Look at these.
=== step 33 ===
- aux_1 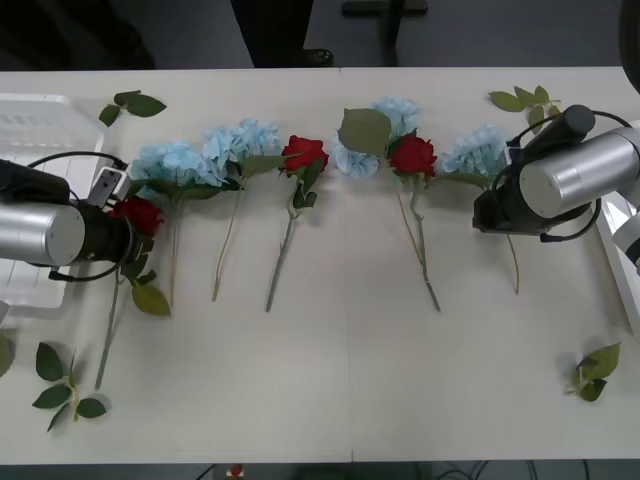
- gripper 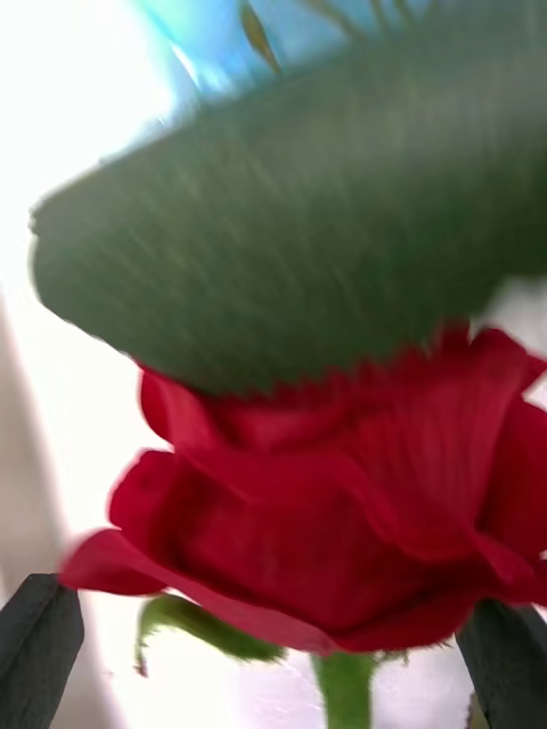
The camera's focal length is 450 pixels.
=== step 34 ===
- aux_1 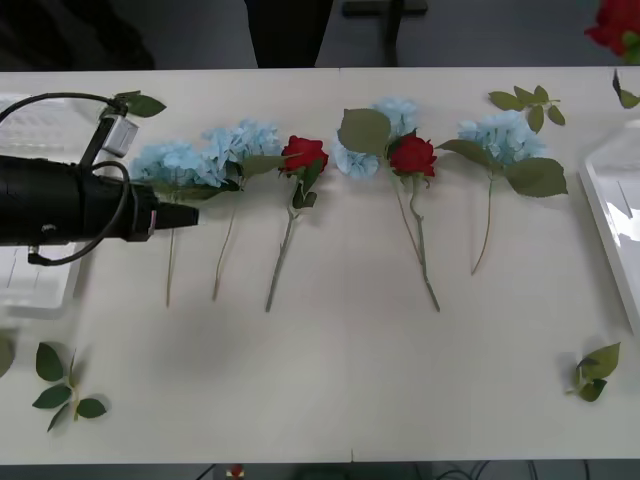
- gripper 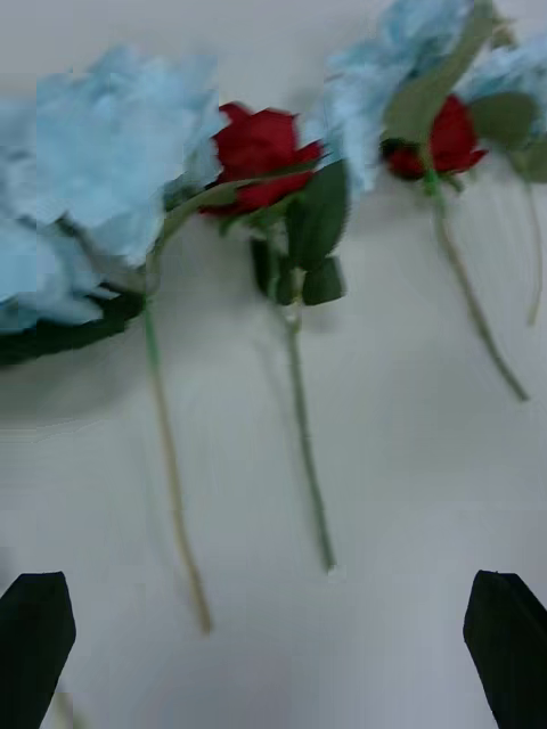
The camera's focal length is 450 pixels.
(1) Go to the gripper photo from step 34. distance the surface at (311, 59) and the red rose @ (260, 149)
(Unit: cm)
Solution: 18.8cm
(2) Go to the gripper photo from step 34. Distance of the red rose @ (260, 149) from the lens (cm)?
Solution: 27.5cm
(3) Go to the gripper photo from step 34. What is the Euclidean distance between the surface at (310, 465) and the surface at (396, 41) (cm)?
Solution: 29.7cm
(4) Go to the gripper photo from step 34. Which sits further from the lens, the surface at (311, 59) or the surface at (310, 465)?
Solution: the surface at (311, 59)
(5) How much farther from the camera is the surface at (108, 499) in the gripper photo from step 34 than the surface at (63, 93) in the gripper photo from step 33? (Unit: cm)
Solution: 12.3cm
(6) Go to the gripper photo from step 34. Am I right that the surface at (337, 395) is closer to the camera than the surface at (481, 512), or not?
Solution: yes
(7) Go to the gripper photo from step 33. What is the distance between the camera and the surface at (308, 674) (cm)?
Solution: 13.2cm
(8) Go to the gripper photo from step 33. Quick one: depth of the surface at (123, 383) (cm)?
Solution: 13.2cm
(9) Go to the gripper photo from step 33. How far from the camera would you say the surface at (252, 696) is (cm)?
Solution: 13.4cm
